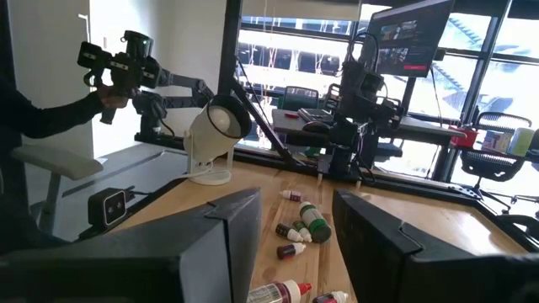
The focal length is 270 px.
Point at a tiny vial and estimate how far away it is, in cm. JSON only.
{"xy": [283, 231], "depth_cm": 46.3}
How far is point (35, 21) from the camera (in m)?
2.041
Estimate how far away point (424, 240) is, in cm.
6.4
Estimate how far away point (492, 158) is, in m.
2.608
